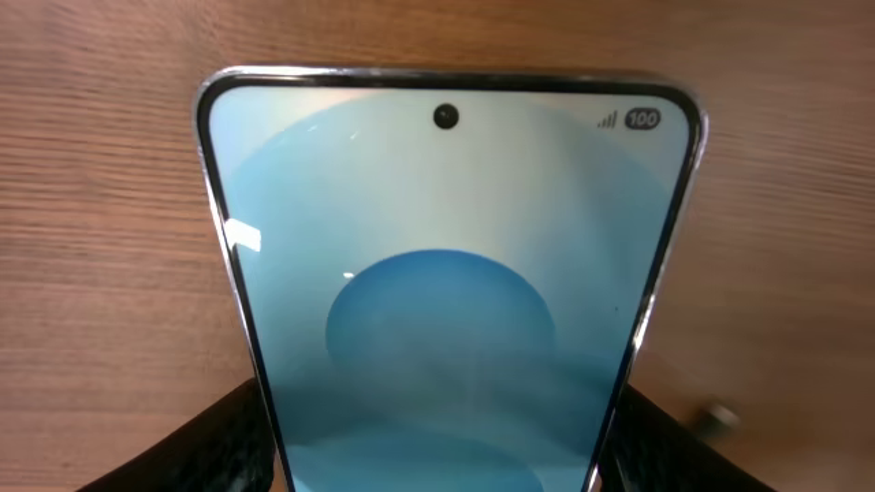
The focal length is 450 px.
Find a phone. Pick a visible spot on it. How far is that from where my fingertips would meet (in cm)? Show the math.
Where the fingertips would meet: at (433, 404), depth: about 9.5 cm
Phone: at (447, 205), depth: about 6.7 cm
Ahead = object depth - fingertip depth = 6.7 - 9.5 = -2.8 cm
Right of the fingertips: about 0.2 cm
Down from the fingertips: about -4.0 cm
Straight-line distance = sqrt(ahead^2 + right^2 + down^2) = sqrt((-2.8)^2 + 0.2^2 + (-4.0)^2) = 4.9 cm
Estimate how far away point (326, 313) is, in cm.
7.5
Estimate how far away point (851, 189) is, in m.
0.16
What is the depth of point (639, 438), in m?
0.07
